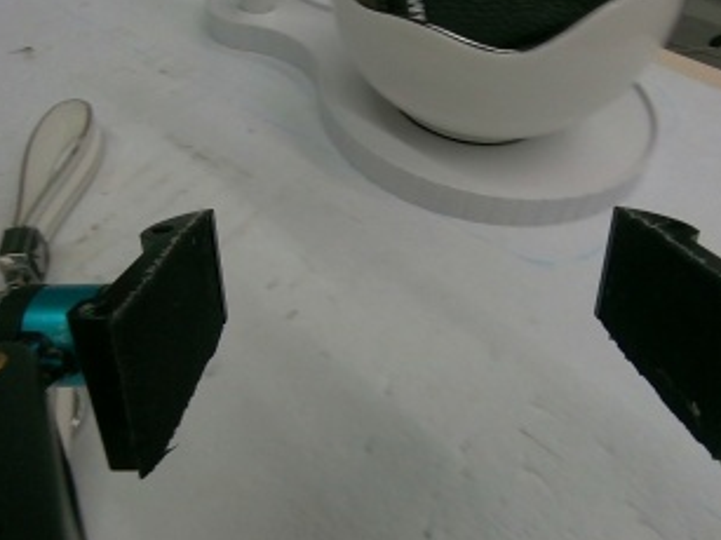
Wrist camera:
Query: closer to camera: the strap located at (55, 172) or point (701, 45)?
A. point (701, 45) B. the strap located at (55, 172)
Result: B
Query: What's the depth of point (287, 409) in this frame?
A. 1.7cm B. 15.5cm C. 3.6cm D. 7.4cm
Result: B
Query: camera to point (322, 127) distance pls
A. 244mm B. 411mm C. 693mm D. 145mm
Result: A
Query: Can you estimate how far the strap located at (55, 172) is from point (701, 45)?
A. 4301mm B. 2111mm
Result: B
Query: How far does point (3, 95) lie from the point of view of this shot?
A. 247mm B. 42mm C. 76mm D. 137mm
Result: A
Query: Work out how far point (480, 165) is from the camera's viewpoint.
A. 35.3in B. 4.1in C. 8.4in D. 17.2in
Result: C
